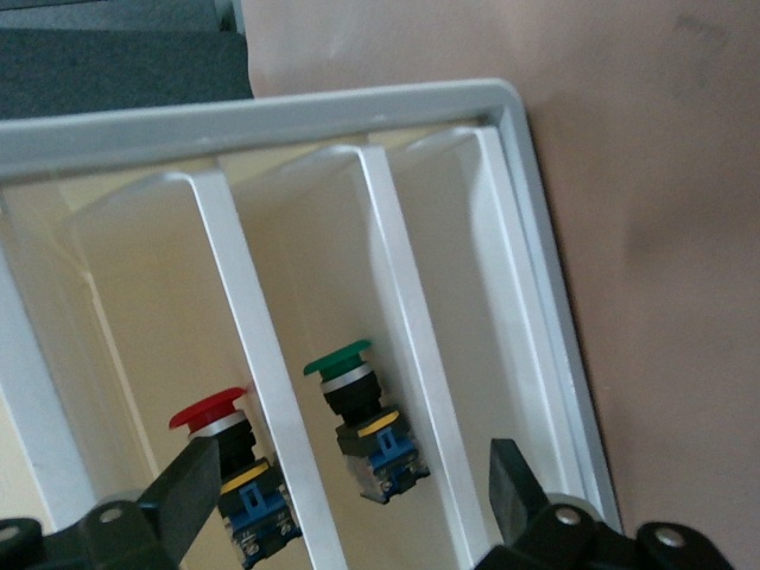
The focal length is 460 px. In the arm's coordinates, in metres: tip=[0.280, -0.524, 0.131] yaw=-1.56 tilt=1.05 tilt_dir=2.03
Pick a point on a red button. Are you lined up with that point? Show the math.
Red button: pixel (232, 469)
Going straight down, the gripper lands at: (593, 343)
Offset right in the picture ≈ -0.065 m
Offset up in the picture ≈ -0.044 m
Picture right, in the arm's axes = (cos(yaw), sin(yaw)) = (cos(-1.56), sin(-1.56)) = (0.011, -1.000)
Picture up, in the arm's axes = (-sin(yaw), cos(yaw)) = (1.000, 0.011)
Move = offset right × picture right + offset up × picture up = -0.065 × (0.011, -1.000) + (-0.044) × (1.000, 0.011) = (-0.045, 0.065) m
Goal = tip + move = (0.280, -0.524) + (-0.045, 0.065) = (0.235, -0.459) m
Distance to move = √((-0.045)² + 0.065²) = 0.079 m
Lined up (within 0.02 m)? 0.079 ≥ 0.02, so no
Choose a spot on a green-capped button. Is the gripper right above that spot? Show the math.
Green-capped button: pixel (356, 416)
Going straight down, the gripper lands at: (593, 343)
Offset right in the picture ≈ -0.055 m
Offset up in the picture ≈ -0.035 m
Picture right, in the arm's axes = (cos(yaw), sin(yaw)) = (cos(-1.56), sin(-1.56)) = (0.011, -1.000)
Picture up, in the arm's axes = (-sin(yaw), cos(yaw)) = (1.000, 0.011)
Move = offset right × picture right + offset up × picture up = -0.055 × (0.011, -1.000) + (-0.035) × (1.000, 0.011) = (-0.036, 0.055) m
Goal = tip + move = (0.280, -0.524) + (-0.036, 0.055) = (0.244, -0.469) m
Distance to move = √((-0.036)² + 0.055²) = 0.066 m
Lined up (within 0.02 m)? 0.066 ≥ 0.02, so no
